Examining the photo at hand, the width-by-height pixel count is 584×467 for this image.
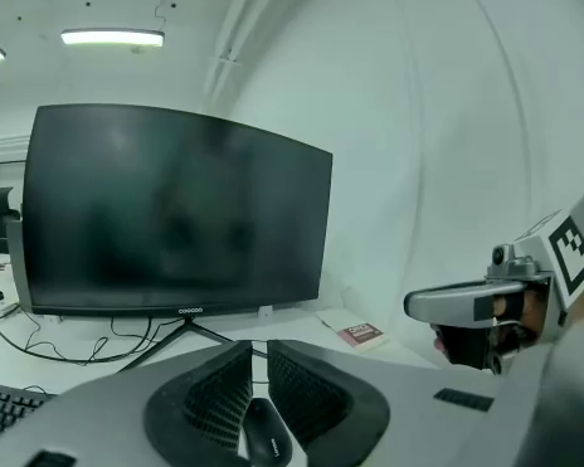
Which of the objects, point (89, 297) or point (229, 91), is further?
point (229, 91)

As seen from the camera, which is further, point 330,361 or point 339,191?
point 339,191

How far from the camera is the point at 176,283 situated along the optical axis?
27.5cm

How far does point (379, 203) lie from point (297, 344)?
0.609m

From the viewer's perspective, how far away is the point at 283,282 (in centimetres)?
40.1

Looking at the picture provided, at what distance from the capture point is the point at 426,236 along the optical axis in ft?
1.576

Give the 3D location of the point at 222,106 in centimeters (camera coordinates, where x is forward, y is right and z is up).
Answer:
(246.5, -97.0, 194.1)

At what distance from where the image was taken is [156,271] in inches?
10.01

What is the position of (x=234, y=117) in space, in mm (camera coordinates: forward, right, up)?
(2313, -721, 1595)

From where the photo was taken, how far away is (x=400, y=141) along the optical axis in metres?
0.551

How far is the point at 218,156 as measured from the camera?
0.966 feet

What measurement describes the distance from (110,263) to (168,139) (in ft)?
0.718

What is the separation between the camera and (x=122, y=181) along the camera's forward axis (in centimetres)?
21.2

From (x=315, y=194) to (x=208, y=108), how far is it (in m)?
2.907

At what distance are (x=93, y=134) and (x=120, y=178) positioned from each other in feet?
0.282

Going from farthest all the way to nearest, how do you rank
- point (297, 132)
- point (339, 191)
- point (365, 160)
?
1. point (297, 132)
2. point (339, 191)
3. point (365, 160)

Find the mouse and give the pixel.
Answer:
[266,434]

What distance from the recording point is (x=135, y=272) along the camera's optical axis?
23.4 cm
